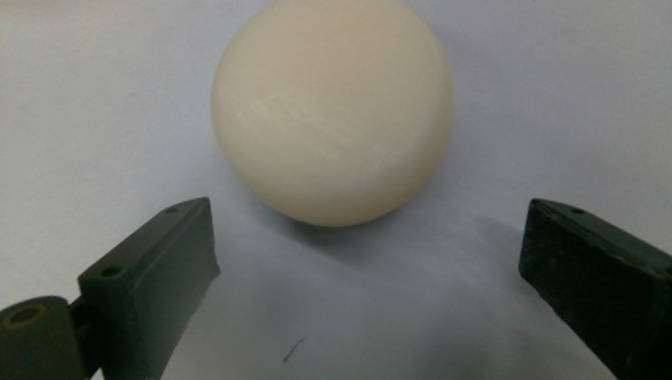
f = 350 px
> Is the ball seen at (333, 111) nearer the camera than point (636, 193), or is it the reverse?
The ball seen at (333, 111).
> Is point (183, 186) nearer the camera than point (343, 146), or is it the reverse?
Point (343, 146).
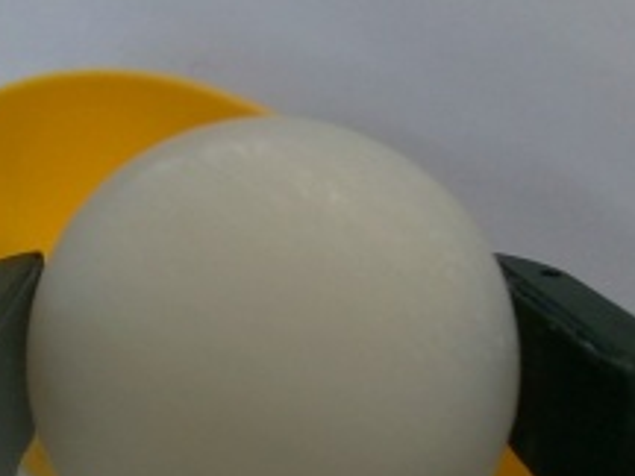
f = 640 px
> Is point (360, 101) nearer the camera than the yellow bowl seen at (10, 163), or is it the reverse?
The yellow bowl seen at (10, 163).
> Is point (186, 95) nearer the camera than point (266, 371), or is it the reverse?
Point (266, 371).
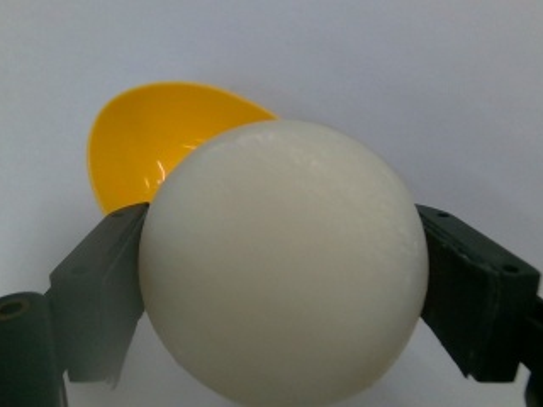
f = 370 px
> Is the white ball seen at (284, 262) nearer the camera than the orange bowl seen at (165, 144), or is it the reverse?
The white ball.
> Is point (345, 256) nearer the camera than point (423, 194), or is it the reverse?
Point (345, 256).
